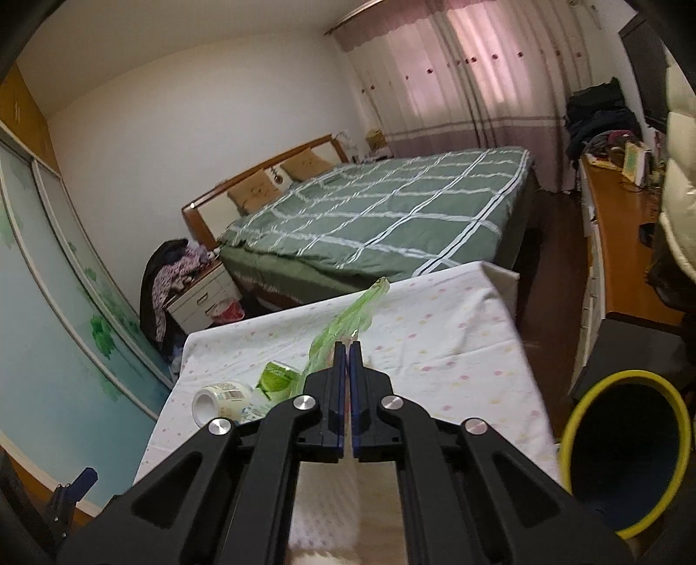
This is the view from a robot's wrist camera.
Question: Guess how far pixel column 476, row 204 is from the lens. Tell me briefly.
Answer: Pixel column 476, row 204 is at a depth of 100.8 cm.

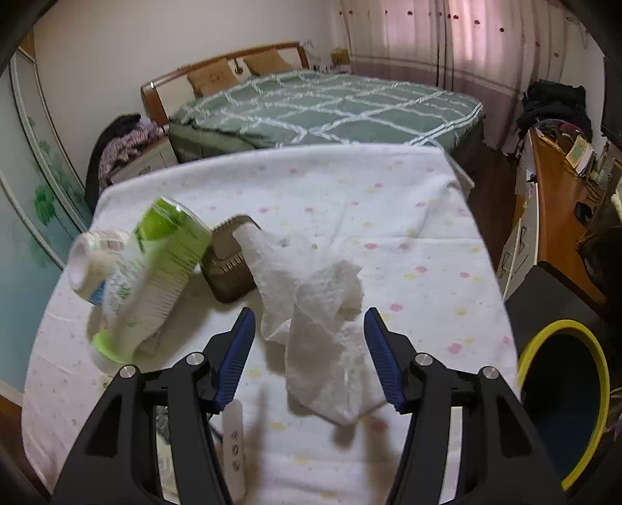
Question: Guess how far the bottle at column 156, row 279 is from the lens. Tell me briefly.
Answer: The bottle at column 156, row 279 is at a depth of 14.1 cm.

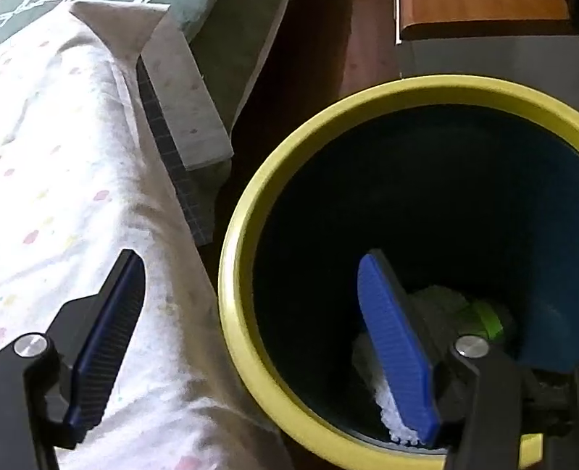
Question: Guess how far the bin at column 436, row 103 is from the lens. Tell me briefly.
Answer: The bin at column 436, row 103 is at a depth of 26.7 cm.

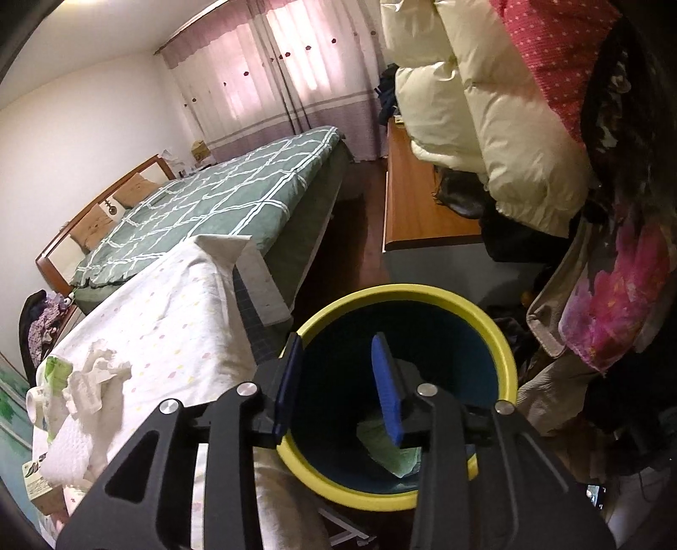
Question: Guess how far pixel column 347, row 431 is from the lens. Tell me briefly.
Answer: Pixel column 347, row 431 is at a depth of 34.9 cm.

